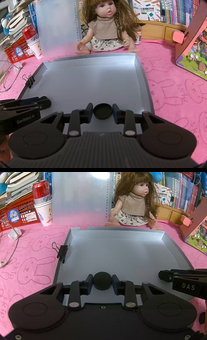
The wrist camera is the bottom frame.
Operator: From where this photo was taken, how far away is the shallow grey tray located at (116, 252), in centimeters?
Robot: 22.8 cm
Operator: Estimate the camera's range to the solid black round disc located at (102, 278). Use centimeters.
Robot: 16.5 cm
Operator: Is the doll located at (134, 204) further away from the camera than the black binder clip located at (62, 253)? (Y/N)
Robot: Y
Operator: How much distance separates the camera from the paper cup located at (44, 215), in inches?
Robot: 11.5 in
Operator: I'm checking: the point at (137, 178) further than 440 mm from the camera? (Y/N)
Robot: N
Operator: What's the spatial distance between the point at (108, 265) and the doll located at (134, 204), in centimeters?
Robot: 25.2 cm
